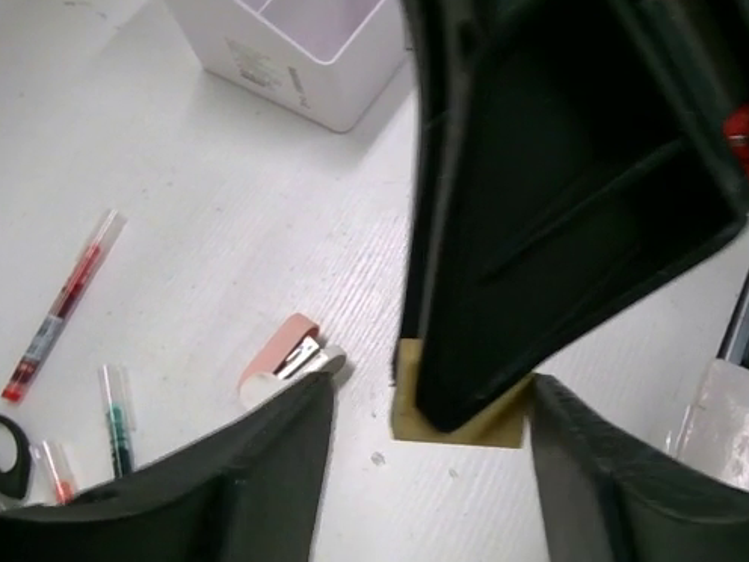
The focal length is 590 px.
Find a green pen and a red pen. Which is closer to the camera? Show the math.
Green pen: pixel (118, 410), depth ≈ 36.4 cm
Red pen: pixel (94, 253), depth ≈ 40.4 cm
Comparison: 36.4 < 40.4
Closer: green pen
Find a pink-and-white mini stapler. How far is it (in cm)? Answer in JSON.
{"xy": [295, 351], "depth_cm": 35.7}
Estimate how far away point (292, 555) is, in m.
0.113
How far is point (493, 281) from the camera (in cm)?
12.4
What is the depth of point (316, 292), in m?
0.395
